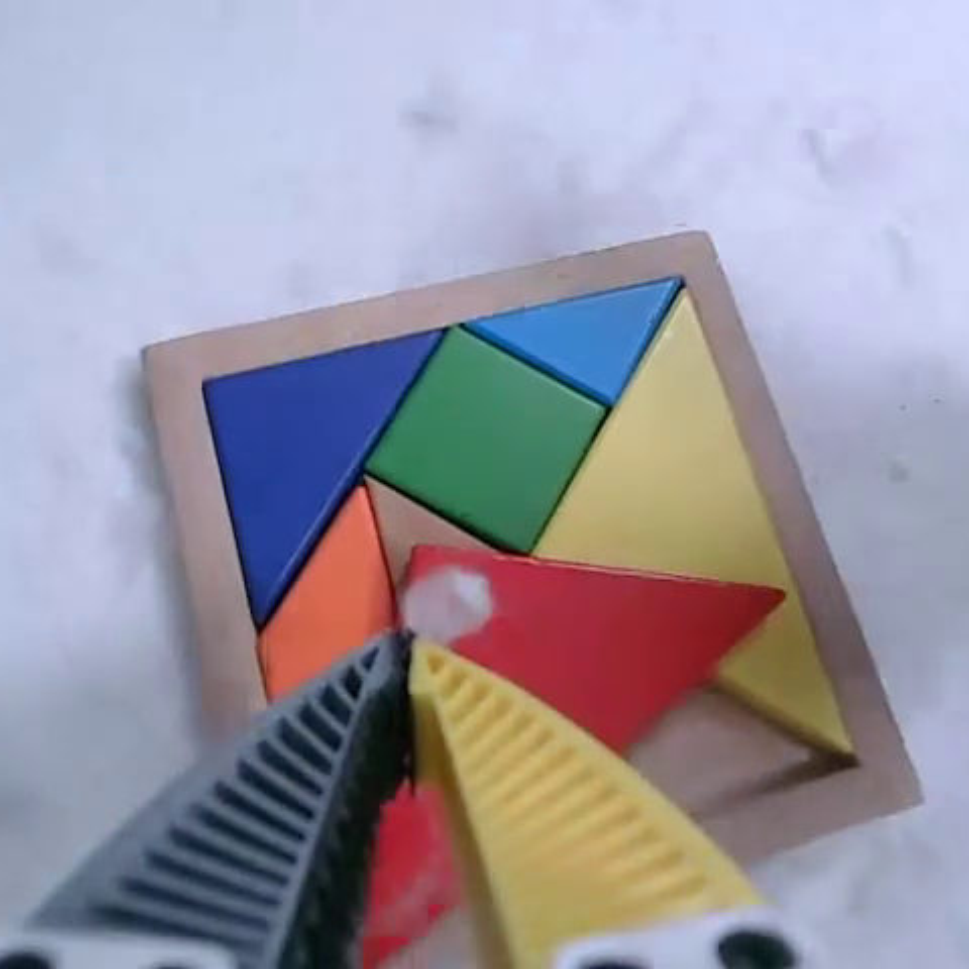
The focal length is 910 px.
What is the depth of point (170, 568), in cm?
17.7
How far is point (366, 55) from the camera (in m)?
0.217
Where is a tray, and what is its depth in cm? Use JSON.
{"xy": [214, 529], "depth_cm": 17.3}
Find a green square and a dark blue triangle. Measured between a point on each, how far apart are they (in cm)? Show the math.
Green square: pixel (485, 433), depth ≈ 18.0 cm
Dark blue triangle: pixel (309, 433), depth ≈ 17.9 cm
Offset in the image plane ≈ 3.4 cm
Depth offset = 18.0 - 17.9 = 0.1 cm
Distance = sqrt(offset in the image plane^2 + depth offset^2) = sqrt(3.4^2 + 0.1^2) = 3.4 cm
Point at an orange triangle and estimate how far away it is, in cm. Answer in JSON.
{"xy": [330, 608], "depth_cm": 16.9}
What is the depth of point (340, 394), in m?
0.181
